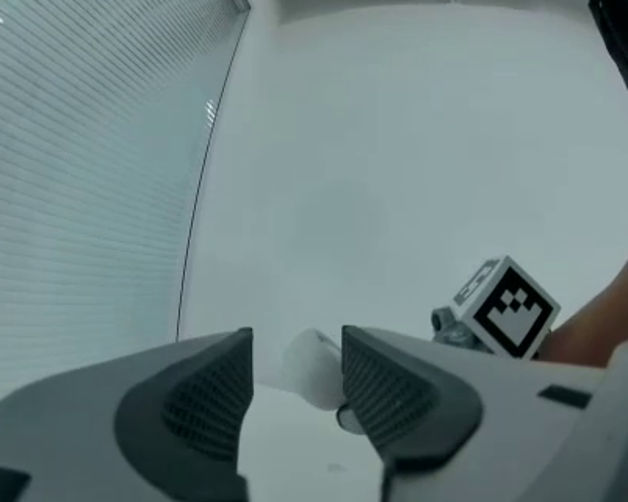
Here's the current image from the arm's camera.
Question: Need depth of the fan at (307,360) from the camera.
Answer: ~0.188 metres

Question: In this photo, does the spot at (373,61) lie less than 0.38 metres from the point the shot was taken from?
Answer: Nope

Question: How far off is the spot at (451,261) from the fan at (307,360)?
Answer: ~0.693 metres

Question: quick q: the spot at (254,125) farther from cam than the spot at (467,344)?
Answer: Yep

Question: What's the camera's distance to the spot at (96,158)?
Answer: ~0.372 metres

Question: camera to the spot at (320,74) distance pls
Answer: ~0.897 metres

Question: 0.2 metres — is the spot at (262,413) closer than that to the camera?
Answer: Nope

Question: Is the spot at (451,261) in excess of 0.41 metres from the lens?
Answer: Yep

